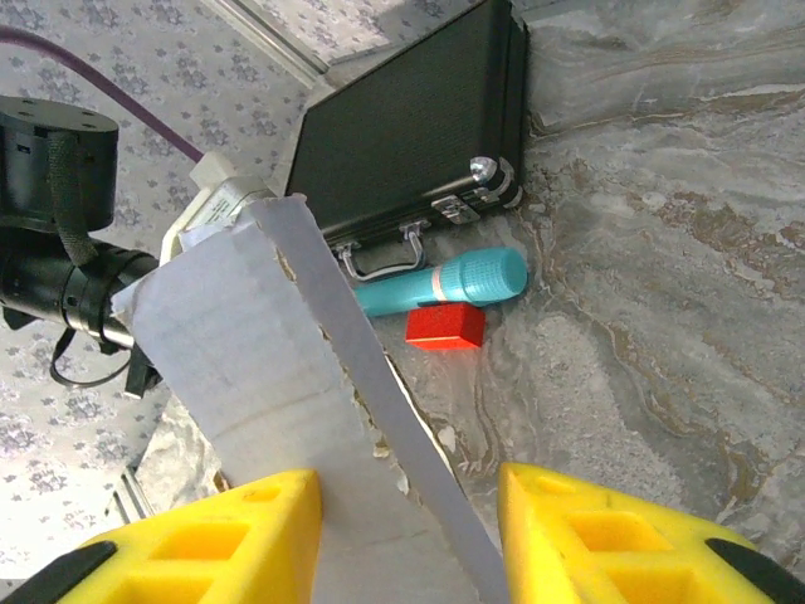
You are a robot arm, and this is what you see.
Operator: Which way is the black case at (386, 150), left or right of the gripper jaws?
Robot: Left
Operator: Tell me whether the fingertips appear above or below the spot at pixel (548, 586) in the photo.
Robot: Above
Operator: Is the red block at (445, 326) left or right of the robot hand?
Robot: Right
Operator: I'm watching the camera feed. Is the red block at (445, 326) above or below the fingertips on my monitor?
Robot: Above
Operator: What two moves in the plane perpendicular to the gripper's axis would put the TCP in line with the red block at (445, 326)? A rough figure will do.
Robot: Right: 1 in, down: 4 in
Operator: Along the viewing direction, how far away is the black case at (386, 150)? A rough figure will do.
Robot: 19 in
